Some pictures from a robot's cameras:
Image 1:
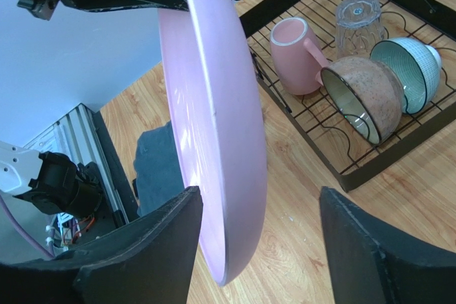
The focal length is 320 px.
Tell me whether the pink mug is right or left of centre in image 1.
right

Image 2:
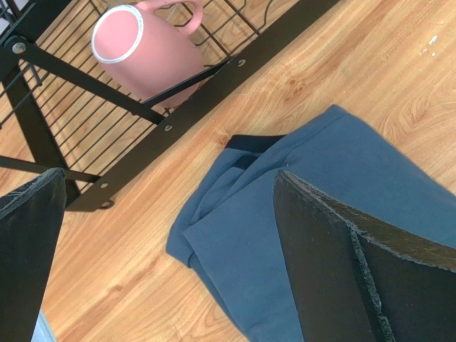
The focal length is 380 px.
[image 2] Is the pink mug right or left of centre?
left

